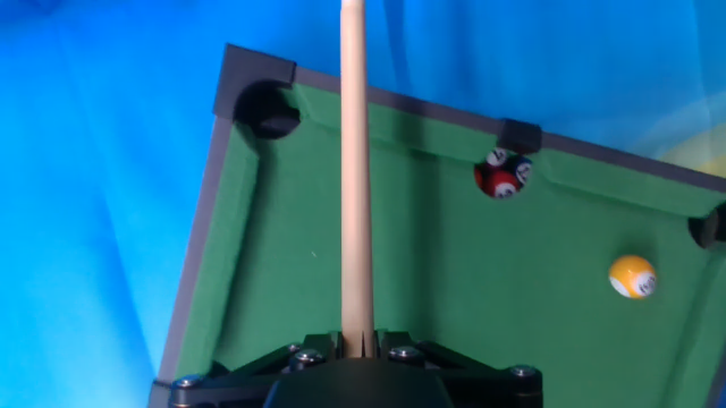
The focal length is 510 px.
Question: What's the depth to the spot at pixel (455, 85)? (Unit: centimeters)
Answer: 36.3 centimeters

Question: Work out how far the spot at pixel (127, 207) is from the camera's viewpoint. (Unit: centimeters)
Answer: 35.5 centimeters

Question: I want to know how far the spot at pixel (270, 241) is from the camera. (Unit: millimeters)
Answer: 310 millimeters

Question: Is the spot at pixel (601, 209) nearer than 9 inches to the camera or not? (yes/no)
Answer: no

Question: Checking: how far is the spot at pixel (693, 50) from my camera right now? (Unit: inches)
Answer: 14.8 inches

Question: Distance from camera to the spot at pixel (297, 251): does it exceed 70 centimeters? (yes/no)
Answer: no

